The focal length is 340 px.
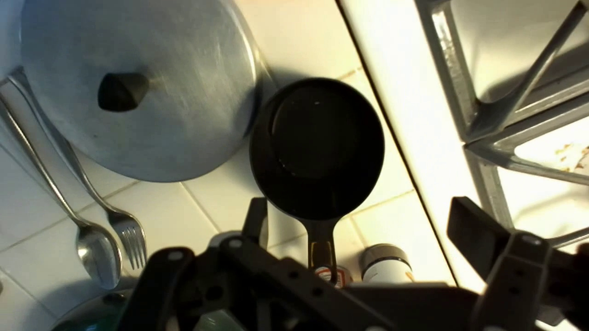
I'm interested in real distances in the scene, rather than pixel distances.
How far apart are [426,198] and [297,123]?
0.13 m

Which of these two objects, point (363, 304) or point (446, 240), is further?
point (446, 240)

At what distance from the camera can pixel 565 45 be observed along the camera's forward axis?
24.6cm

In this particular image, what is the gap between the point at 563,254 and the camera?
115mm

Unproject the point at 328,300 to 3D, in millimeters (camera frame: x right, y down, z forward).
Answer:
(8, 32, 81)

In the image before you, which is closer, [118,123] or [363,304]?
[363,304]

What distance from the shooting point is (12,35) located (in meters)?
0.23

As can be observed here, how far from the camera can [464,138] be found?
0.866ft

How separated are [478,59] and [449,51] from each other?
3.1 cm

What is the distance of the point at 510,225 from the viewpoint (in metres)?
0.31

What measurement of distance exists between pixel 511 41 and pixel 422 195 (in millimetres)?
134

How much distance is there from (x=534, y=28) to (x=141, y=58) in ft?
0.88

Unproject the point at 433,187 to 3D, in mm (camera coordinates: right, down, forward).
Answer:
(116, 17, 289)

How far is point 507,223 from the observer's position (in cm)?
30.8

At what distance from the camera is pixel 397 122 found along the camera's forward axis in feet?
0.86

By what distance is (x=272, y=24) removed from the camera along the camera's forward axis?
0.744 feet

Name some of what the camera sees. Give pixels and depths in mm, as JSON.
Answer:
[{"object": "white tiles", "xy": [168, 208], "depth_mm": 299}, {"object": "big silver lid", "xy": [188, 97], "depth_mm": 222}, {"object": "small black pan", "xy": [317, 149], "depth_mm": 265}]

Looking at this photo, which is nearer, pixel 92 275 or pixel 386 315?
pixel 386 315
